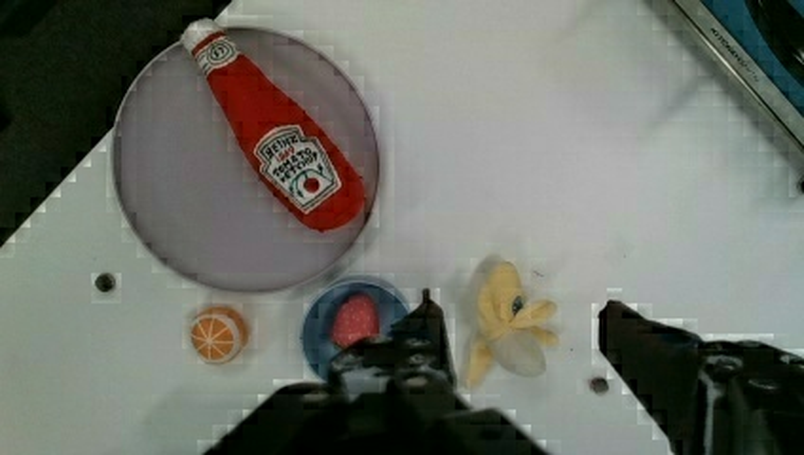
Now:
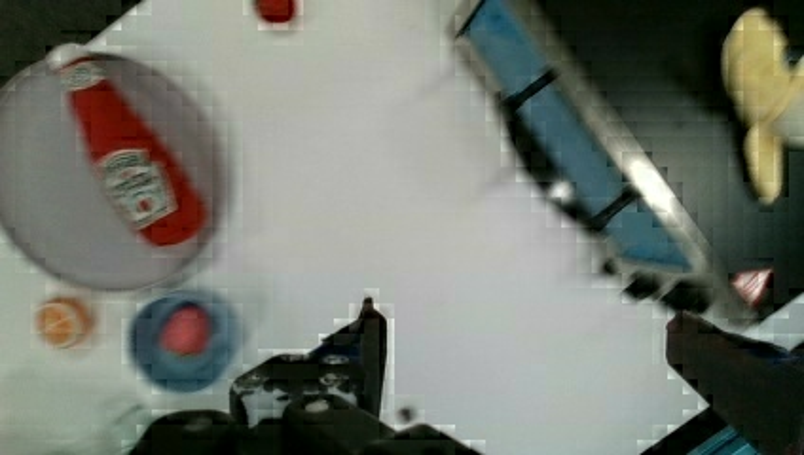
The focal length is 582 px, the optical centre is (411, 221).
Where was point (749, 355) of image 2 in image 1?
on the gripper
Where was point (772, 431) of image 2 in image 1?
on the gripper
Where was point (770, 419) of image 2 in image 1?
on the gripper
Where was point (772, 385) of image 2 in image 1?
on the gripper
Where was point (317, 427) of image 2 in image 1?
on the gripper
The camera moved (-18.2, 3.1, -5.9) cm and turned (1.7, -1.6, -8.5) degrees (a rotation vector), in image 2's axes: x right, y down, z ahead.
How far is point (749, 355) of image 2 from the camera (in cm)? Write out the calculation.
In image 1: it moves with the camera, so can't triangulate
Depth: about 13.4 cm
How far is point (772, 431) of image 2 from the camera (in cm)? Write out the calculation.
In image 1: it moves with the camera, so can't triangulate
Depth: about 12.3 cm
